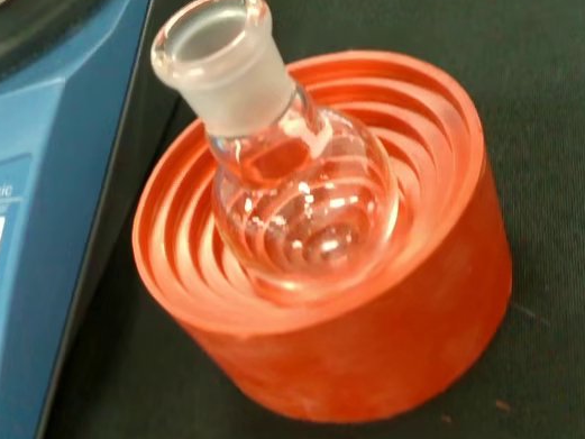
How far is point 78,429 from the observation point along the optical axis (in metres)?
0.208

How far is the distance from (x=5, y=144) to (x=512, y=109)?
16.3cm

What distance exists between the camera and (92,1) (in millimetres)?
254

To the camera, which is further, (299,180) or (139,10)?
(139,10)

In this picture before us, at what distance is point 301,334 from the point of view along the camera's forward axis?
14.7 centimetres

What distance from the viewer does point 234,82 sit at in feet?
0.465

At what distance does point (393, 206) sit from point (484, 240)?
0.026 meters

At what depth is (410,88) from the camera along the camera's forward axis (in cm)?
18.5

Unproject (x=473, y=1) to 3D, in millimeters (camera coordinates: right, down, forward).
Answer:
(70, -85, 271)

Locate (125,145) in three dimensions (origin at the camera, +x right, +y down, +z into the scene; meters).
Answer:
(-0.060, -0.026, 0.244)

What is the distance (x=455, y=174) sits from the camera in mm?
162

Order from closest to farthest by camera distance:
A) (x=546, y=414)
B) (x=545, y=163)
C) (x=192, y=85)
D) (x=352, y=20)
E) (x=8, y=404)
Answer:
(x=192, y=85)
(x=546, y=414)
(x=8, y=404)
(x=545, y=163)
(x=352, y=20)

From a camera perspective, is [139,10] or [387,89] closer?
[387,89]

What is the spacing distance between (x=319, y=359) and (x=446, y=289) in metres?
0.033

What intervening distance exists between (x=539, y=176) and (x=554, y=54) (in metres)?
0.055

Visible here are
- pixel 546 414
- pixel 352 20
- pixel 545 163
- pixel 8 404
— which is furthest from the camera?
pixel 352 20

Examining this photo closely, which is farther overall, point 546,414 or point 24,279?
point 24,279

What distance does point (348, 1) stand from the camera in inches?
11.96

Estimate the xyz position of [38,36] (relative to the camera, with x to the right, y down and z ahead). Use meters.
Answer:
(-0.090, -0.065, 0.245)

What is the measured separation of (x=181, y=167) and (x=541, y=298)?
0.106 metres

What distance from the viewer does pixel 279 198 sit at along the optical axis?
168 millimetres

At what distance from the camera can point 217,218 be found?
179mm

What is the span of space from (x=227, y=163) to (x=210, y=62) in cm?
3.1
